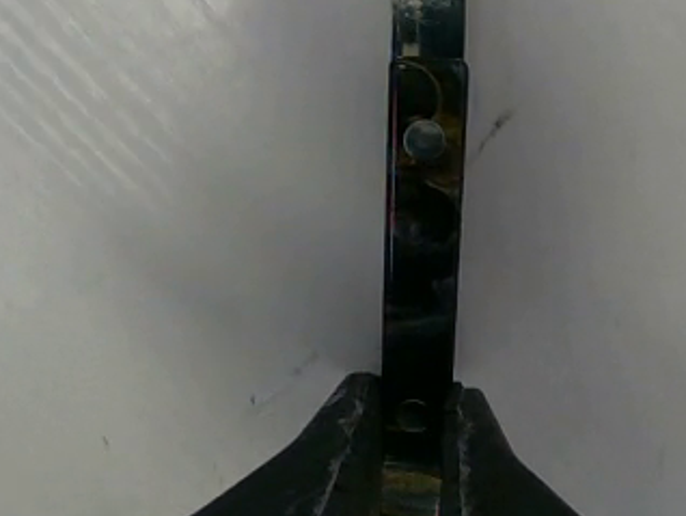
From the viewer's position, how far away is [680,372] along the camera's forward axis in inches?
6.21

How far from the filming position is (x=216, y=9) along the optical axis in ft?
0.457

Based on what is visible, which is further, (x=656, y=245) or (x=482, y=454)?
(x=656, y=245)

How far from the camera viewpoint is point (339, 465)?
10.0 centimetres

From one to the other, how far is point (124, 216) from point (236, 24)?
1.46 inches

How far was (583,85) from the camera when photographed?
0.143 metres

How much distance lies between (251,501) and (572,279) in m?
0.084

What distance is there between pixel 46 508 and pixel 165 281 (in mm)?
51

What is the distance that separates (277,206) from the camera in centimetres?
14.8

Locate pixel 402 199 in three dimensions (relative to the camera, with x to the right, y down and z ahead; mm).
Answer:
(9, -9, 132)

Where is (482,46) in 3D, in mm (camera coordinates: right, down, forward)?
(23, -35, 141)

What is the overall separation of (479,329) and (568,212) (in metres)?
0.027

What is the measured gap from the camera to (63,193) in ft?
0.483

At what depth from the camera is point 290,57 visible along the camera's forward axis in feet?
0.464

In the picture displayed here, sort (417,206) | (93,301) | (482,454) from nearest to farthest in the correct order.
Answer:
(482,454), (417,206), (93,301)

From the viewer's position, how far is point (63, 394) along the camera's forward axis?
6.18 inches

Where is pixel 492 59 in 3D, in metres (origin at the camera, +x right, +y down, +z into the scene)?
(0.025, -0.033, 0.141)

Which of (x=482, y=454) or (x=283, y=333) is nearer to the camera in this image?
(x=482, y=454)

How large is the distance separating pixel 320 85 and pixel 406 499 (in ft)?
0.225

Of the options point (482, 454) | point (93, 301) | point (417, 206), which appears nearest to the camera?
point (482, 454)

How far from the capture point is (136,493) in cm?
16.3

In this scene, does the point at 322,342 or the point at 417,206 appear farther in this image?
the point at 322,342

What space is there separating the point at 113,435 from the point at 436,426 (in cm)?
6.2
